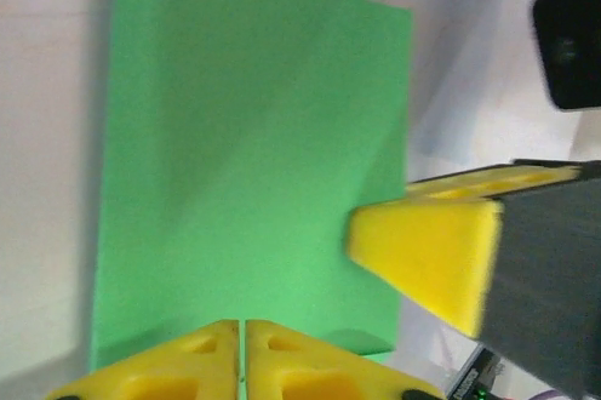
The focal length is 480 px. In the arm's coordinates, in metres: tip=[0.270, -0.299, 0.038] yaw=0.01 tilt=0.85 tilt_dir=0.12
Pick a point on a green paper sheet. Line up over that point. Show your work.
Green paper sheet: pixel (256, 83)
Spot straight below the gripper: (185, 309)
Error right in the picture ≈ 0.023 m
Error up in the picture ≈ 0.047 m
Picture right, in the arm's axes = (cos(yaw), sin(yaw)) = (cos(0.01), sin(0.01)) = (1.000, 0.010)
Picture up, in the arm's axes = (-sin(yaw), cos(yaw)) = (-0.010, 1.000)
Move = error right · picture right + error up · picture up = 0.023 · (1.000, 0.010) + 0.047 · (-0.010, 1.000) = (0.023, 0.047) m
New position = tip + move = (0.270, -0.299) + (0.023, 0.047) = (0.293, -0.252) m
Distance to move = √(0.023² + 0.047²) = 0.052 m
Lined up already (within 0.02 m)? 0.052 ≥ 0.02, so no
